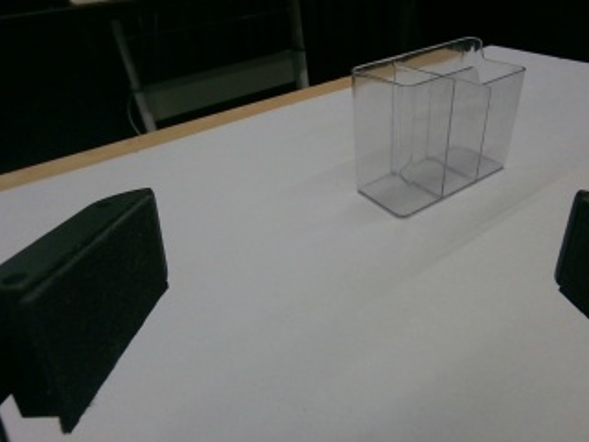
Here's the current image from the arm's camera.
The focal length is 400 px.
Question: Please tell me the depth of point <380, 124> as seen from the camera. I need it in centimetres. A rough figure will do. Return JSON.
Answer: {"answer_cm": 28}

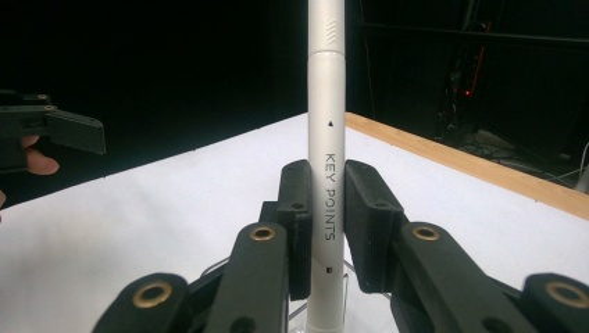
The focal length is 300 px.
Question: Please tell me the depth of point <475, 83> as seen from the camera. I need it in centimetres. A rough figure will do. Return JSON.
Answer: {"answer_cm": 179}

